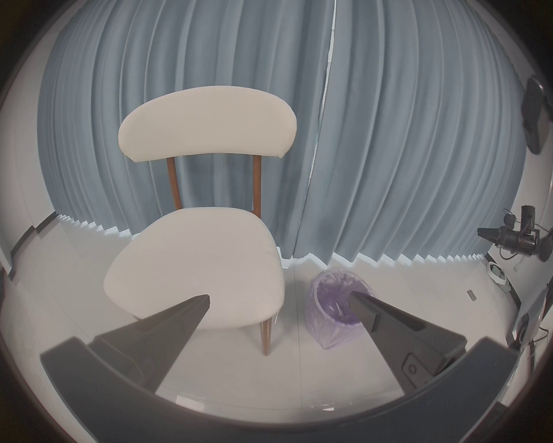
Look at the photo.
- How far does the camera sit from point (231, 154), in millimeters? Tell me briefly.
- Estimated at 581 mm.
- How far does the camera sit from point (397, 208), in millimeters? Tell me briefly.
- Estimated at 702 mm.
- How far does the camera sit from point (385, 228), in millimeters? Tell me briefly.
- Estimated at 788 mm.
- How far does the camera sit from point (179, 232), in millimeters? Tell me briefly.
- Estimated at 353 mm.
